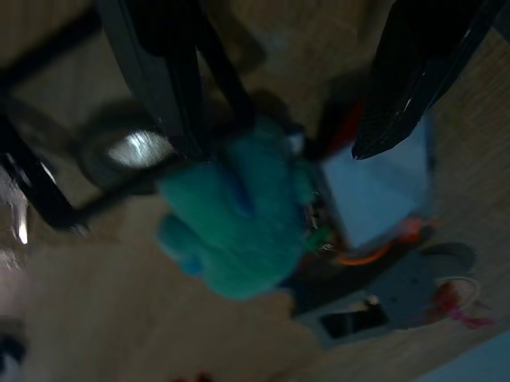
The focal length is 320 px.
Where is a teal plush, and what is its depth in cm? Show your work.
Location: (243, 251)
Opposite edges: (176, 260), (308, 175)
Apparent span = √((308 - 176)² + (260 - 175)²) = 157 px
True span ≈ 7.7 cm
Distance = focal length · true span / apparent span = 320 · 7.7 / 157 = 15.7 cm
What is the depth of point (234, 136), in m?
0.137
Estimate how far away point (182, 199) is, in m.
0.135
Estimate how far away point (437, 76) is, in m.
0.070
